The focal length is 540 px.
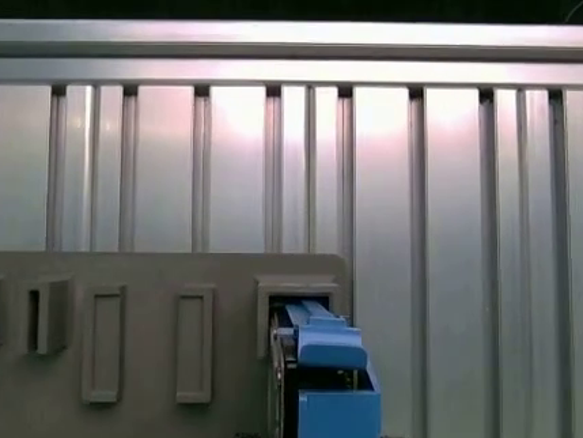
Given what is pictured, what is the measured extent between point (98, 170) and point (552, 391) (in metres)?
0.275

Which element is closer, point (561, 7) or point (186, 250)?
point (186, 250)

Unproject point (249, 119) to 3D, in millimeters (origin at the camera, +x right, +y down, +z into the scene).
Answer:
(-23, -55, 295)

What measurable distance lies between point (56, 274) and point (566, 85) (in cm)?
29.6

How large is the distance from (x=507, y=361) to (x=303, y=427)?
0.673 feet

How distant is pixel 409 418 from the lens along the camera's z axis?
288 mm

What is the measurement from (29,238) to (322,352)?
21.7 centimetres

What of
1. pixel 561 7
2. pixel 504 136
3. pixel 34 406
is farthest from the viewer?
pixel 561 7

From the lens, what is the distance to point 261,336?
0.251 metres

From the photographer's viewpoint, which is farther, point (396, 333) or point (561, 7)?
point (561, 7)

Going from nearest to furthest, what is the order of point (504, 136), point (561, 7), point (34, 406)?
point (34, 406), point (504, 136), point (561, 7)

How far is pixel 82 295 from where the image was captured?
27.5 centimetres

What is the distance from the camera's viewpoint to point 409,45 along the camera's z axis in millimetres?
298

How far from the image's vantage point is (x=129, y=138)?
0.295 meters

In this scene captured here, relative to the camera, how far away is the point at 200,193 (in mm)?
296

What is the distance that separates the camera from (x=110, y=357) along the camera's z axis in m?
0.269

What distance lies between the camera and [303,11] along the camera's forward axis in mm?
1079

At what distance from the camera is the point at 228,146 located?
0.963ft

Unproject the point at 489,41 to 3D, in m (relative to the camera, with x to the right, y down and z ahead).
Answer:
(0.110, -0.099, 0.300)

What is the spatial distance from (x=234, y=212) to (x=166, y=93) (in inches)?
2.98

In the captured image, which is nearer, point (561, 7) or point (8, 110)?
point (8, 110)

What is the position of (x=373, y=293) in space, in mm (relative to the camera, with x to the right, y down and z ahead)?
(44, 40, 292)
